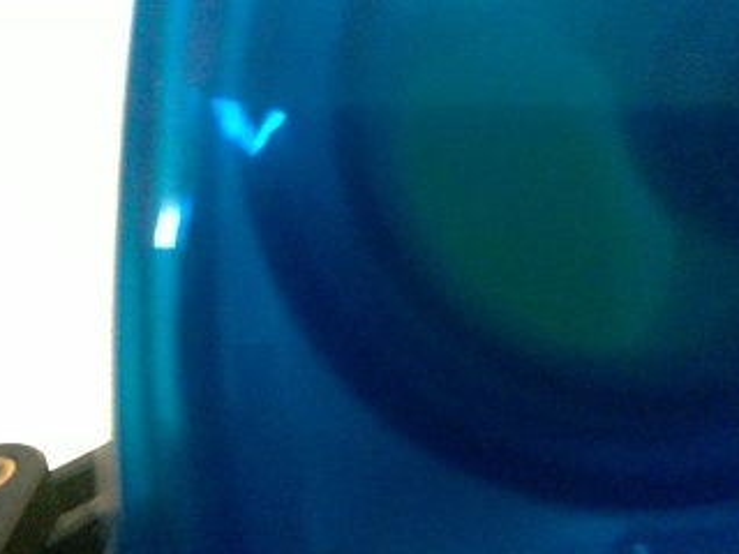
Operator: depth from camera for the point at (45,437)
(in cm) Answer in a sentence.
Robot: The image puts the point at (45,437) at a depth of 18.4cm.
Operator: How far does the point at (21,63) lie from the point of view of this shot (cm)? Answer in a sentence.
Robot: The estimated depth of the point at (21,63) from the camera is 23.3cm.
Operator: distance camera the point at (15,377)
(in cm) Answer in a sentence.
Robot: Measured from the camera, the point at (15,377) is 19.1cm away.
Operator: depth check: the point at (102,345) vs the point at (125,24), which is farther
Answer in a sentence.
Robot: Comparing the point at (102,345) with the point at (125,24), the object at greater depth is the point at (125,24).
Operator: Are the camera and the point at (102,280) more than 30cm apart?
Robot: Nope
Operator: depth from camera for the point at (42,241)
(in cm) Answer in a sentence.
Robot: From where the picture was taken, the point at (42,241) is about 20.6cm away.
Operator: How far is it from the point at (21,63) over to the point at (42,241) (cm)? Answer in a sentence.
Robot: distance from the point at (21,63) to the point at (42,241) is roughly 9.4cm
